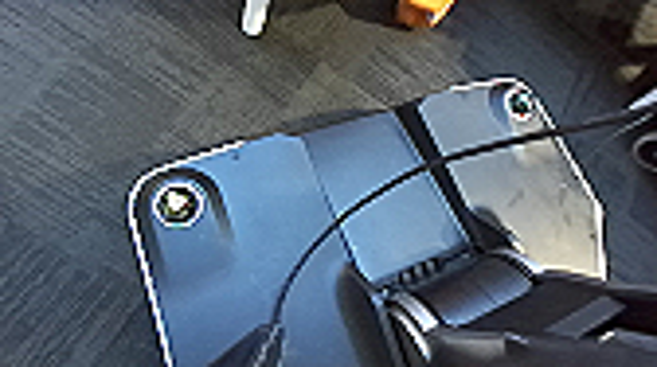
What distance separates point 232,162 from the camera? roughly 42.7 cm
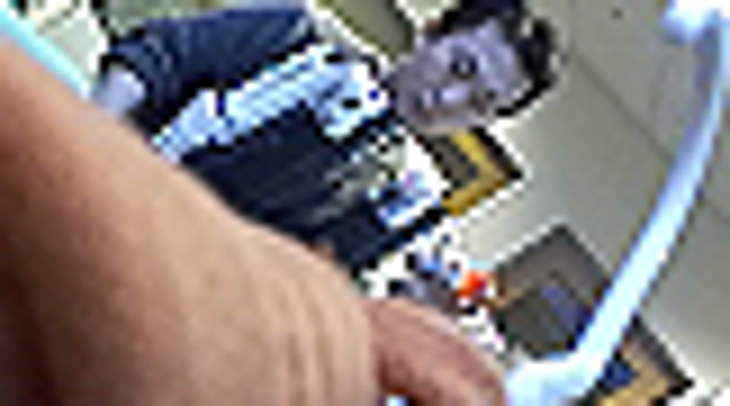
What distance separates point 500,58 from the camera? roughly 112.9 cm
